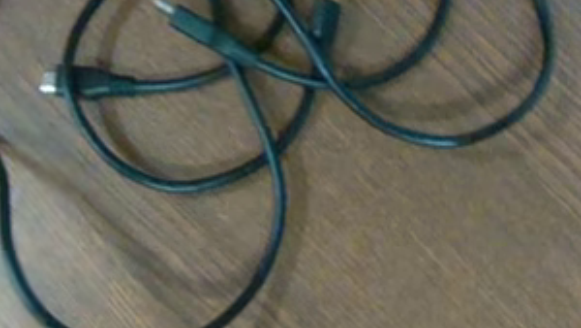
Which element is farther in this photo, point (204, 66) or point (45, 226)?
point (204, 66)

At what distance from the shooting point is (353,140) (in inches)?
12.05

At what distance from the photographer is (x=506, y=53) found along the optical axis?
31.8 centimetres

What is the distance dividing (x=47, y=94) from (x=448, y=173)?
0.656 feet

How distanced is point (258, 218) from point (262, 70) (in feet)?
0.228

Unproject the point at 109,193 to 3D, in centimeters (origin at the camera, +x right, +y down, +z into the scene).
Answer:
(-8.7, 1.4, 29.9)

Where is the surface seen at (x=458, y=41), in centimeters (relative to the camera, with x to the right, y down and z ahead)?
(8.2, -5.9, 31.9)

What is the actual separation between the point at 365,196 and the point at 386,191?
0.010 meters

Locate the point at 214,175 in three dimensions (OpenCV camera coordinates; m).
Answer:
(-0.036, 0.006, 0.296)

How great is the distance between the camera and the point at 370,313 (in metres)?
0.285

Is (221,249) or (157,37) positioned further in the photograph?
(157,37)

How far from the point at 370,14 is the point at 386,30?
11 millimetres

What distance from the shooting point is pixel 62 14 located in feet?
1.062

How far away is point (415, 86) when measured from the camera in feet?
1.027

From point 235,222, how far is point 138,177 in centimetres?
5.0

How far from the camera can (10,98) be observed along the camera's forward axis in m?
0.312

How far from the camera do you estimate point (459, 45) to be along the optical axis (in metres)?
0.319

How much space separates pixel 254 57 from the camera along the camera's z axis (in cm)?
30.2

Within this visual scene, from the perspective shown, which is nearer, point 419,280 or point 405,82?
point 419,280

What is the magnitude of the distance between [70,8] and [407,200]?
195mm

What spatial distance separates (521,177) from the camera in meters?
0.301
